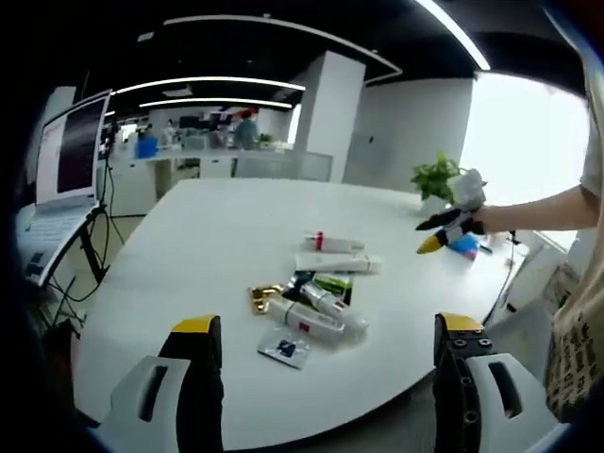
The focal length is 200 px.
Operator: Distance to the spot at (332,176) exceeds distance to the spot at (255,325) by how much?
Robot: 2.81 m
Operator: Distance between the spot at (410,157) and the spot at (422,89) please
Robot: 1.13 m
Operator: The spot at (359,129) vs the spot at (410,157): is the first one farther from the camera? Return a boolean.
Robot: true
